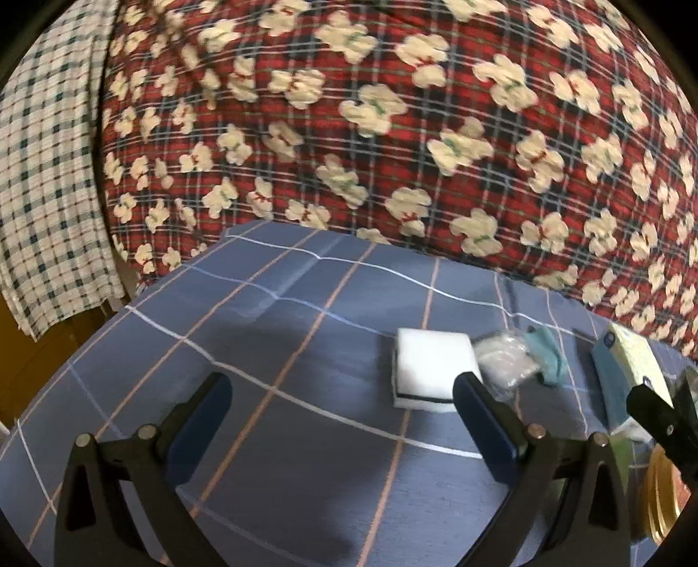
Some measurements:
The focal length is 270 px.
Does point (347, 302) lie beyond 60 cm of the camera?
No.
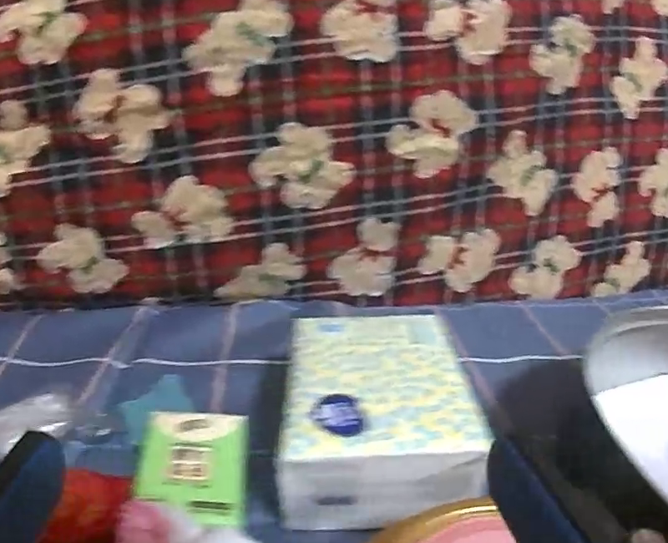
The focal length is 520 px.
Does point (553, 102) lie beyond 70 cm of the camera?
No.
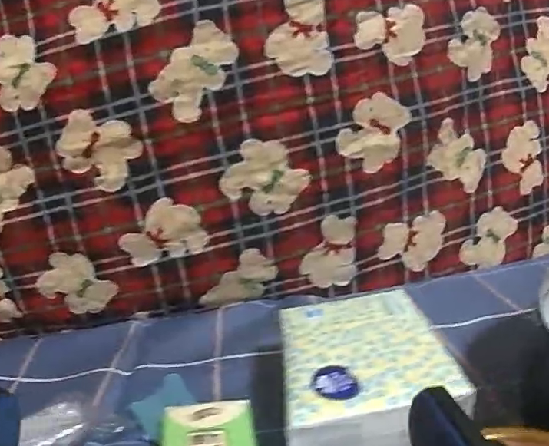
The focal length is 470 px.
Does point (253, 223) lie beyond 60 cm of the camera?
No.
